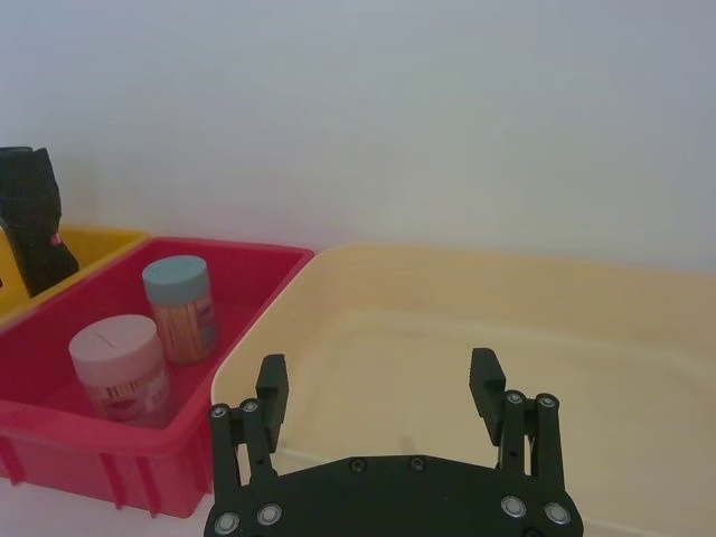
**I wonder if the surface at (x=443, y=233) is further away from the camera than the surface at (x=27, y=433).**
Yes.

**the depth at the surface at (x=228, y=305), in cm? Number only.**
43.8

**What depth does the camera see the surface at (x=653, y=427) at, in cm? Number only.**
30.0

**depth from camera for the surface at (x=66, y=224)
I need it in cm. Number only.**
51.7

**Estimate the camera's range to the surface at (x=34, y=388). I need it in cm. Number only.**
31.9

